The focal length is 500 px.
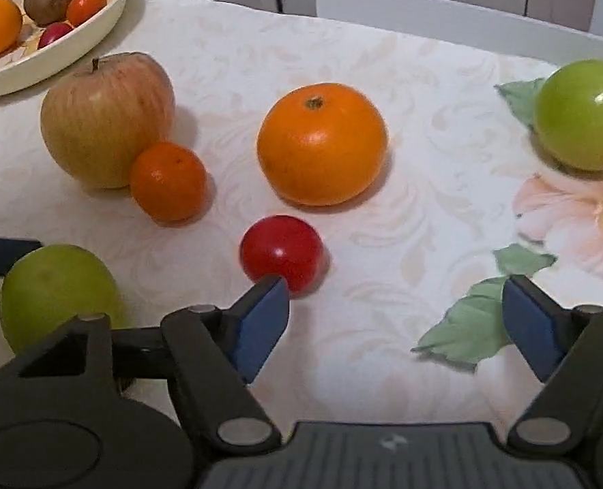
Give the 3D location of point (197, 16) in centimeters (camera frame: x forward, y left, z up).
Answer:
(36.2, 8.6, 17.3)

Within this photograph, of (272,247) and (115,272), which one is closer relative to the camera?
(272,247)

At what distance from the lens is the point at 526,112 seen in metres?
0.247

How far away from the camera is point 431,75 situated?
0.277m

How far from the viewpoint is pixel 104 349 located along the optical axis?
0.272 feet

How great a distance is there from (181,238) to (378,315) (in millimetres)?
96

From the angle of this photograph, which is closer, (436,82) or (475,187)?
(475,187)

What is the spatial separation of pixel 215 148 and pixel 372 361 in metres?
0.144

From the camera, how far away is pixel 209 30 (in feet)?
1.134

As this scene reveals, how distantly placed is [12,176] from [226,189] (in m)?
0.147

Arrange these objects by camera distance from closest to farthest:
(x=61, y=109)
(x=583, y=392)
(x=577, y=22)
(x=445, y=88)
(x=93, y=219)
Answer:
1. (x=583, y=392)
2. (x=61, y=109)
3. (x=93, y=219)
4. (x=445, y=88)
5. (x=577, y=22)

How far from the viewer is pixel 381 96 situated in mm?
273

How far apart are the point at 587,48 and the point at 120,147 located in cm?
24.6

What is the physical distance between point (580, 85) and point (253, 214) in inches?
6.22

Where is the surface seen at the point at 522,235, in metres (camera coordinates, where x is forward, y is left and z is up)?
(0.201, -0.092, 0.002)

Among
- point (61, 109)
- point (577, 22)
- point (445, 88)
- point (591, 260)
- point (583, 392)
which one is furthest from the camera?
point (577, 22)

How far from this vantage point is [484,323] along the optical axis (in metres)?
0.180

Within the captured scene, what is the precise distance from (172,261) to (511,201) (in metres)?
0.153

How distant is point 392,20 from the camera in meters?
0.293

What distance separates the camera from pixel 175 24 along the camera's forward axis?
0.360 metres

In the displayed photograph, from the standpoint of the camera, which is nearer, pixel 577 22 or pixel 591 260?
pixel 591 260

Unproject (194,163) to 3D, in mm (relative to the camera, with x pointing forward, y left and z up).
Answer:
(224, 49, 35)

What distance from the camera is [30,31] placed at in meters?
0.401
